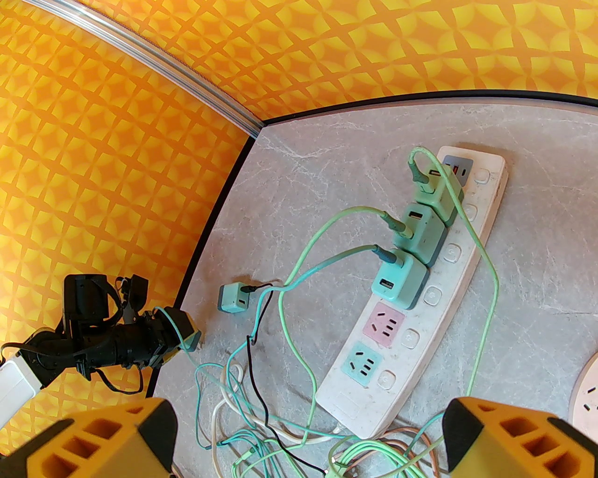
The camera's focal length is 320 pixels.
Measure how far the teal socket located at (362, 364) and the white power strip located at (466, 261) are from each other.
About 13.2 cm

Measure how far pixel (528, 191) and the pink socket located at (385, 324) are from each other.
About 19.9 cm

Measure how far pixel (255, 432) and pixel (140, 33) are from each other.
About 71.8 cm

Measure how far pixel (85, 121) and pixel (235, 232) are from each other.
About 38.1 cm

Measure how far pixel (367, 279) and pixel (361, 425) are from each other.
About 15.8 cm

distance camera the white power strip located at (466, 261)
About 24.4 cm

